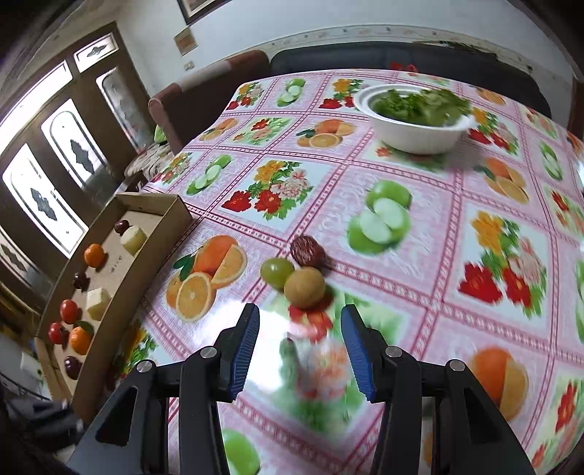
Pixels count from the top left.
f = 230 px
Operator: What's the grasp width for the brown kiwi-like fruit at pixel [305, 287], in centimetres? No need to be exact. Digits only.
Robot: 3
Operator: Say which is nearer to the lens: the brown armchair at pixel [190, 106] or the cardboard tray at pixel [161, 234].
Robot: cardboard tray
